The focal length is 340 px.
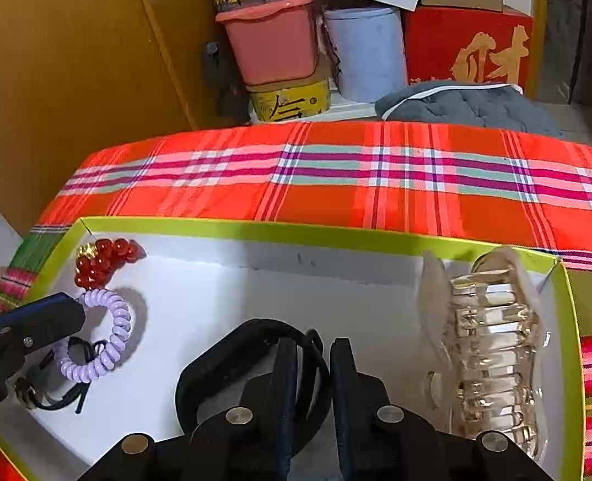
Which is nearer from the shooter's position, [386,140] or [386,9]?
[386,140]

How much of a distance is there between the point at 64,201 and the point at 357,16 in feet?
2.332

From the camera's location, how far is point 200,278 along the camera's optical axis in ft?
0.593

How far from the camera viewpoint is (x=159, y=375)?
14.7cm

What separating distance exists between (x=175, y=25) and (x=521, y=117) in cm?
71.9

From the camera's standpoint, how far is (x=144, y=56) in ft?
1.623

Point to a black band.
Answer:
[247, 341]

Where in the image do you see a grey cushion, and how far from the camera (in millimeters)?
(467, 107), 621 millimeters

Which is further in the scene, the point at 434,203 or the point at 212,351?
the point at 434,203

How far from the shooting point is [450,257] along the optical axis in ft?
0.436

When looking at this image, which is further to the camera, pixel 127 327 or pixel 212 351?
pixel 127 327

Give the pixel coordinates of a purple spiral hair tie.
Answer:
[103,330]

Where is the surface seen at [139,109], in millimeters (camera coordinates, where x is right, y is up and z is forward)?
(-304, 258, 577)

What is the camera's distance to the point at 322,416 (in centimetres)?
11.6

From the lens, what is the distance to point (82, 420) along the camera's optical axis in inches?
5.30

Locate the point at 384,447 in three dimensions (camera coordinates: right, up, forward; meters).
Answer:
(0.021, -0.049, 0.067)

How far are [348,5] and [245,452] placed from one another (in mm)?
877

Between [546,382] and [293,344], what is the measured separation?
105 millimetres

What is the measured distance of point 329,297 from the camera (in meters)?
0.158

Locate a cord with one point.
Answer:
(54, 391)

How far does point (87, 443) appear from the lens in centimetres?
12.6
